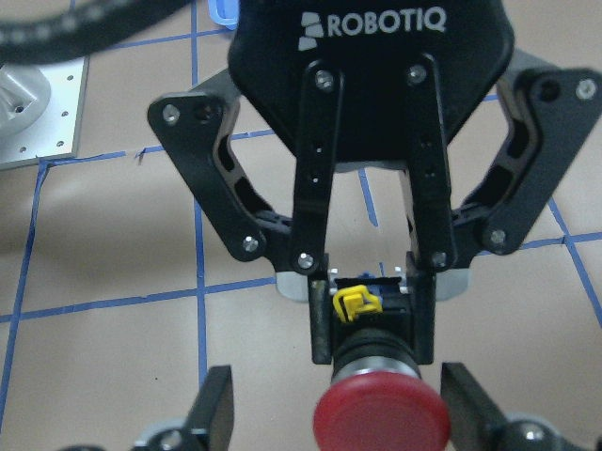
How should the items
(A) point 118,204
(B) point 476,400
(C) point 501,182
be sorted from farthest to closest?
(A) point 118,204 > (C) point 501,182 > (B) point 476,400

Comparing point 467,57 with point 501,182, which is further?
point 501,182

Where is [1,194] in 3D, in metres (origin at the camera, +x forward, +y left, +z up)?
(0.661, 0.466, 0.042)

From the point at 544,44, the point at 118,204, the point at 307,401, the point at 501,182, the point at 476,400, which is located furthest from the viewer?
the point at 544,44

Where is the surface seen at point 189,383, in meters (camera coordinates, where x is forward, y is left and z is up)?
(0.515, 0.138, -0.192)

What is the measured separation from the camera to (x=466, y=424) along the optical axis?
0.374 ft

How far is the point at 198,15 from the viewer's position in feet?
2.65

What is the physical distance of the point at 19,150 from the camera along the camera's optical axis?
0.68 meters

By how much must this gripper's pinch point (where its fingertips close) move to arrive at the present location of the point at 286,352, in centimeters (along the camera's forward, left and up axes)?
(36.2, 3.5, -9.7)

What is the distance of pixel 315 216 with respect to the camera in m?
0.14

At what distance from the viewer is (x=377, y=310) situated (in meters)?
0.15

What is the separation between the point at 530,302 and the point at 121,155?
61.3 centimetres

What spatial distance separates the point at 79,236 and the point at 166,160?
6.52 inches

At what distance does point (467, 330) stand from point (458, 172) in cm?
22.3

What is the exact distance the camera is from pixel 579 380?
482 millimetres

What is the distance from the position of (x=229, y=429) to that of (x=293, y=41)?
0.11 meters

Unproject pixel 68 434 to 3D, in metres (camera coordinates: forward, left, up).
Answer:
(0.500, 0.276, -0.246)

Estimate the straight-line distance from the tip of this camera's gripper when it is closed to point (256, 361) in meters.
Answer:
0.38

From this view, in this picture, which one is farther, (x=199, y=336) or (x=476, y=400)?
(x=199, y=336)

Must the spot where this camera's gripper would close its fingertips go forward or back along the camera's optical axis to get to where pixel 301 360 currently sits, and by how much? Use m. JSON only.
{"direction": "forward", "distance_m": 0.357}

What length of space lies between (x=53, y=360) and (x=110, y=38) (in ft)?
1.79

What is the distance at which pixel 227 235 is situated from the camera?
0.15m

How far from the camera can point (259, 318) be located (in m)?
0.54

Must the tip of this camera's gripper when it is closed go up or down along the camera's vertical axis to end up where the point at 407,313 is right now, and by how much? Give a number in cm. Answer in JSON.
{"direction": "up", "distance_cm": 2.9}

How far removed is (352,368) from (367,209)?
1.565 feet

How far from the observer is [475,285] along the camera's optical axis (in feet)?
1.77
